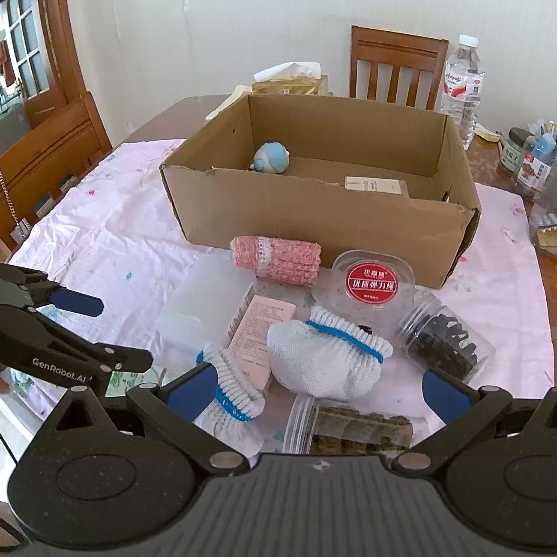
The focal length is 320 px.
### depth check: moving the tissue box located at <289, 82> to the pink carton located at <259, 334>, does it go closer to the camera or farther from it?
closer

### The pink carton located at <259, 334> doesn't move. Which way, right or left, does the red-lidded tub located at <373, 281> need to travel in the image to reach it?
left

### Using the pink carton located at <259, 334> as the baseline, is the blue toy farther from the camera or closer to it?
farther

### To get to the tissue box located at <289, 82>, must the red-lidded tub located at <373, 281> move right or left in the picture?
left

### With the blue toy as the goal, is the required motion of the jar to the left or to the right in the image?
left

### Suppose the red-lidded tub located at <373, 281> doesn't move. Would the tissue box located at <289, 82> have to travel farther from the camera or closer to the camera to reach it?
closer

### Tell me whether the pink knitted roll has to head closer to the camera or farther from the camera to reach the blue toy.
farther

